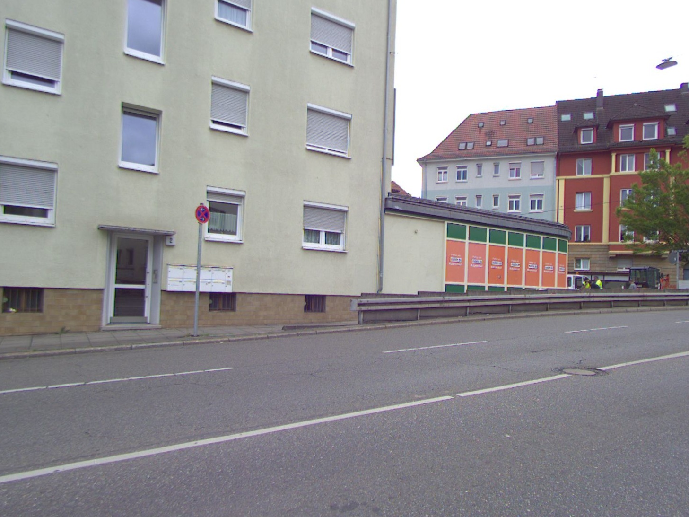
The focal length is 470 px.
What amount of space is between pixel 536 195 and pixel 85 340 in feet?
158

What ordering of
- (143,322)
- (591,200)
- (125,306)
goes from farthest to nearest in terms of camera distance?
(591,200)
(125,306)
(143,322)

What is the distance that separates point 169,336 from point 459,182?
1825 inches

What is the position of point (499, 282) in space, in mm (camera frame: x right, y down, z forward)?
(6332, 938, 19035)

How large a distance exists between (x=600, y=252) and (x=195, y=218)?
152 feet

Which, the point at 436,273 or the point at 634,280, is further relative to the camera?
the point at 634,280

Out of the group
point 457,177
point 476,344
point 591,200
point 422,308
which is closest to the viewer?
point 476,344

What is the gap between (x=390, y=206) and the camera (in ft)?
52.6

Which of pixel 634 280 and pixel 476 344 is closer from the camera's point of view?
pixel 476 344

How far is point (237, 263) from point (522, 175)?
43.8 metres

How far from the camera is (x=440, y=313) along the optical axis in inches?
579

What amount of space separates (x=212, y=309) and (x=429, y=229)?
8410mm

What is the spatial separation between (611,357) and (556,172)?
4550 cm

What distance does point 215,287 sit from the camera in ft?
40.9

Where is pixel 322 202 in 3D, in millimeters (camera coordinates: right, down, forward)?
(-674, -1678, 14524)

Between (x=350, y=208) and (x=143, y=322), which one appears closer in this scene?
(x=143, y=322)

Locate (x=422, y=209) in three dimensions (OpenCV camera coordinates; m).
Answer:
(2.76, -1.67, 16.63)

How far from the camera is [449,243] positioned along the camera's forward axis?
57.5 ft

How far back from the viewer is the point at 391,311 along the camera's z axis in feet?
44.9

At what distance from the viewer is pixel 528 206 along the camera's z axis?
49597 mm

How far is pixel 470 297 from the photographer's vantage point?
50.3 ft

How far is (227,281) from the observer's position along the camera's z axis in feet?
41.6

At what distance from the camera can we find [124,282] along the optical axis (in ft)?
38.5
